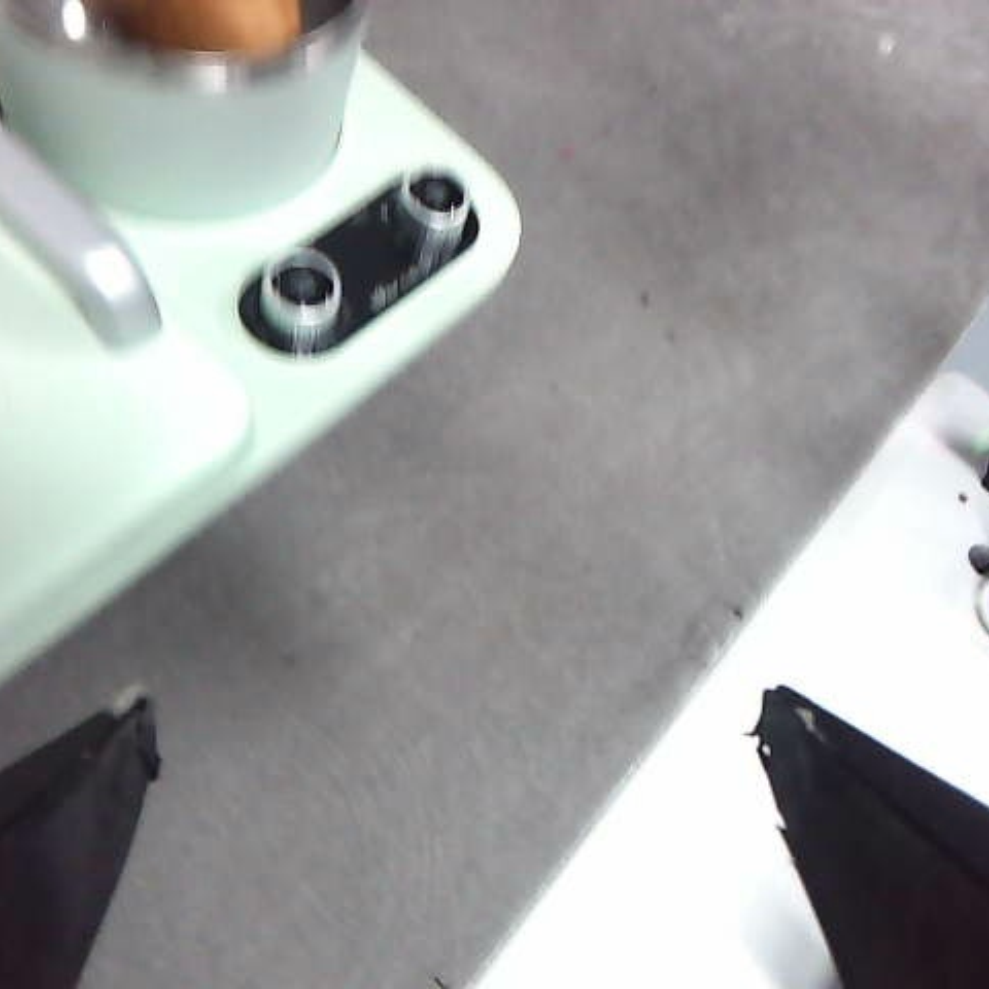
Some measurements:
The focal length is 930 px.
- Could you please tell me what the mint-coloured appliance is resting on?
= A grey surface
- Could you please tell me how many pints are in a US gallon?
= Eight pints
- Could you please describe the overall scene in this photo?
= A pale green appliance with two knobs and a round pot-like container sits on a grey surface, with something orange-brown inside the container. A bright white area lies beyond the edge of the grey surface. Two dark gripper fingers reach in from the lower corners.
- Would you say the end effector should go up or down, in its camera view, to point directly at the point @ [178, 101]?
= up
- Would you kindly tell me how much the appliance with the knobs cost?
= I can't tell from the photo.
